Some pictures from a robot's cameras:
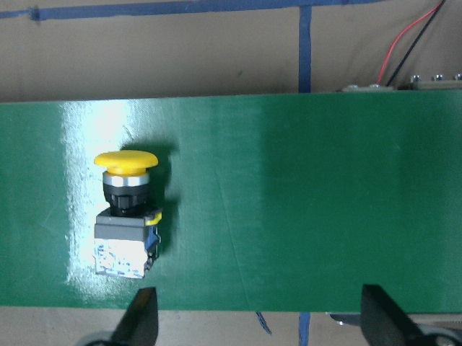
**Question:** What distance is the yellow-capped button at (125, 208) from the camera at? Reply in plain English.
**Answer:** Looking through the camera, the yellow-capped button at (125, 208) is about 21.4 centimeters away.

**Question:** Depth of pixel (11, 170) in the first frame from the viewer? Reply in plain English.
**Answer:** The camera is separated from pixel (11, 170) in the first frame by 24.1 centimeters.

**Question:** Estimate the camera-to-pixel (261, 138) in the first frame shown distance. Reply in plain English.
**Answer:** The depth of pixel (261, 138) in the first frame shown is 22.7 centimeters.

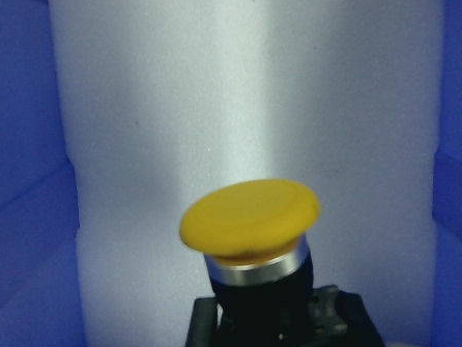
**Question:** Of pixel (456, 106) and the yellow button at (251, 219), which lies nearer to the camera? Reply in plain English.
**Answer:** Out of pixel (456, 106) and the yellow button at (251, 219), closest to the camera is the yellow button at (251, 219).

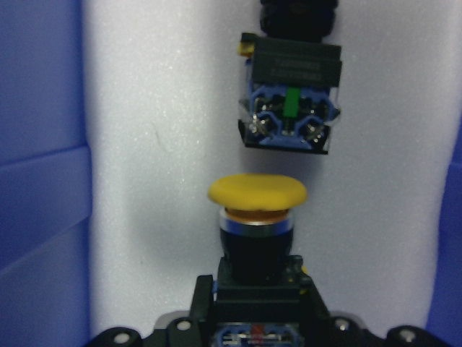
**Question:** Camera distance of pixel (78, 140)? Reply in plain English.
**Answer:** Pixel (78, 140) appears at a camera distance of 14.6 centimeters.

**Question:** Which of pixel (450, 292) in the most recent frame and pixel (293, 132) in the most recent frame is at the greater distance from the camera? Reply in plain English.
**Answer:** Of pixel (450, 292) in the most recent frame and pixel (293, 132) in the most recent frame, the one with the larger depth is pixel (450, 292) in the most recent frame.

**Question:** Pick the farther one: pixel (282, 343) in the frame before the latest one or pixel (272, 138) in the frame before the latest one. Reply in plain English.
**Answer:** Comparing pixel (282, 343) in the frame before the latest one with pixel (272, 138) in the frame before the latest one, the object at greater depth is pixel (272, 138) in the frame before the latest one.

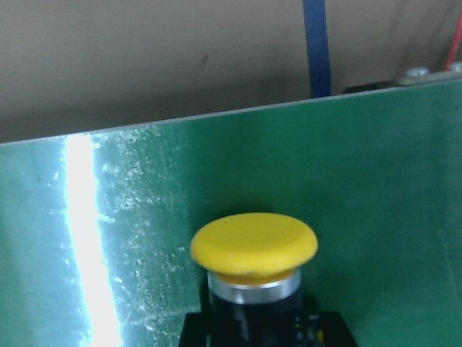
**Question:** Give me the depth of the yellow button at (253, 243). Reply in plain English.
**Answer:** The yellow button at (253, 243) has a depth from the camera of 13.4 centimeters.

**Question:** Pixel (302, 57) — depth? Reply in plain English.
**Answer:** The distance from the camera to pixel (302, 57) is 21.0 centimeters.

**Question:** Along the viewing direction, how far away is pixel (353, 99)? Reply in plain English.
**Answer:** Measured from the camera, pixel (353, 99) is 14.4 centimeters away.

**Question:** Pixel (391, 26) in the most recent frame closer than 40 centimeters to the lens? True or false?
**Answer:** True.

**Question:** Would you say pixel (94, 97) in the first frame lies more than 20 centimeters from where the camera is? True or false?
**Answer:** True.

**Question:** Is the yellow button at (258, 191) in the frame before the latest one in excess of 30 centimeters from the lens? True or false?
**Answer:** False.

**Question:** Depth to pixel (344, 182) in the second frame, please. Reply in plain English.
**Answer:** The distance between the lens and pixel (344, 182) in the second frame is 21.5 centimeters.

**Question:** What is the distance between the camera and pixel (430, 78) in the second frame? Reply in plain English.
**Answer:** The distance between the lens and pixel (430, 78) in the second frame is 20.5 centimeters.

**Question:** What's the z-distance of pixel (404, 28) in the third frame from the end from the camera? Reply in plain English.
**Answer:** Measured from the camera, pixel (404, 28) in the third frame from the end is 20.0 centimeters away.

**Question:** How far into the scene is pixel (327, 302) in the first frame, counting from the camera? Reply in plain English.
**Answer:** From where the picture was taken, pixel (327, 302) in the first frame is about 23.5 centimeters away.

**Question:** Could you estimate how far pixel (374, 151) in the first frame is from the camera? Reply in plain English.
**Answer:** Pixel (374, 151) in the first frame lies at roughly 22.3 centimeters from the camera.

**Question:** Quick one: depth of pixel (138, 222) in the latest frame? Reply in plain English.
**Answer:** From where the picture was taken, pixel (138, 222) in the latest frame is about 15.5 centimeters away.

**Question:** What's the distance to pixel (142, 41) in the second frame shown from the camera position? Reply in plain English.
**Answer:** Looking through the camera, pixel (142, 41) in the second frame shown is about 20.2 centimeters away.

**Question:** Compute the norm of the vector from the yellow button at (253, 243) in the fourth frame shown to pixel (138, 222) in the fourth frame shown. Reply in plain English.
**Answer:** In the real scene, the yellow button at (253, 243) in the fourth frame shown and pixel (138, 222) in the fourth frame shown are separated by 4.6 centimeters, point to point.

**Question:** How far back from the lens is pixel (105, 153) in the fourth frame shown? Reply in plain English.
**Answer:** The range from the camera to pixel (105, 153) in the fourth frame shown is 15.1 centimeters.

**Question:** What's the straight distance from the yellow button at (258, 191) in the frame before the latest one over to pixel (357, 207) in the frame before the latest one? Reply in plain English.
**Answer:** A string stretched from the yellow button at (258, 191) in the frame before the latest one to pixel (357, 207) in the frame before the latest one would measure 6.1 centimeters.

